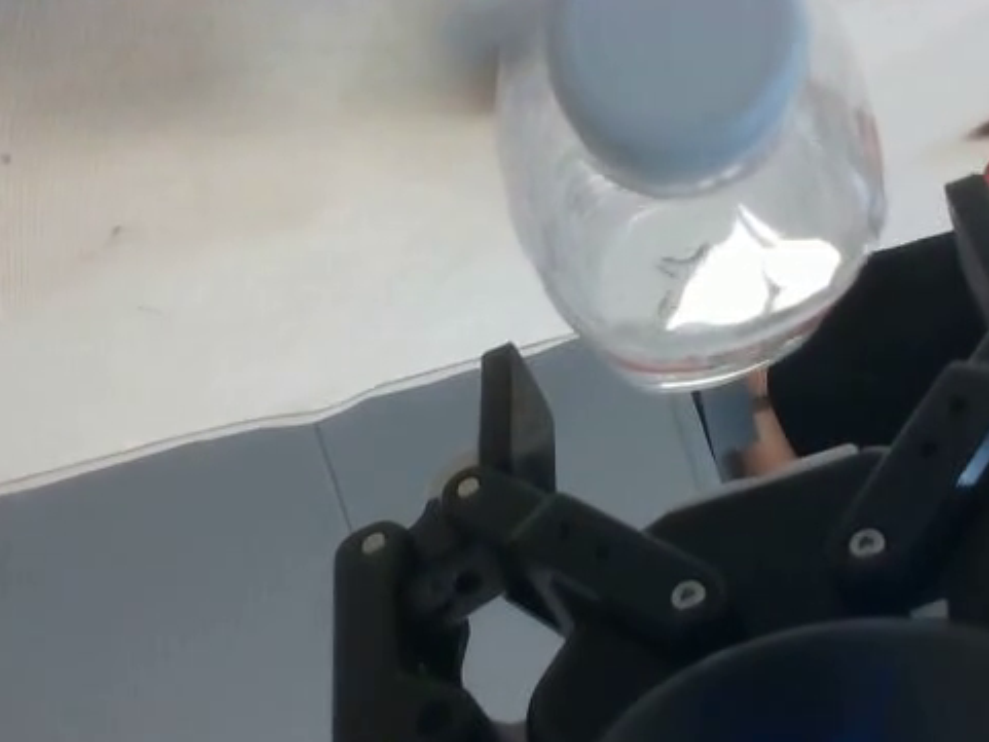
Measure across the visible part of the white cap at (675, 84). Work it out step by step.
Physical size ≈ 2.9 cm
Opposite edges: (554, 84), (798, 84)
Size in pixels = 798 − 554 = 244 px
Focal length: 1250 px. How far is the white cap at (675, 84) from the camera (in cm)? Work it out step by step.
Depth = focal length × physical size ÷ size in pixels = 1250 × 2.9 ÷ 244 = 14.9 cm
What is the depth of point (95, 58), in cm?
17.9
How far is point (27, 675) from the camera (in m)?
1.053
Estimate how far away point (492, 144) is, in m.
0.274
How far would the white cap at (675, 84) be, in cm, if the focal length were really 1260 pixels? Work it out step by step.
Depth = focal length × physical size ÷ size in pixels = 1260 × 2.9 ÷ 244 = 15.0 cm
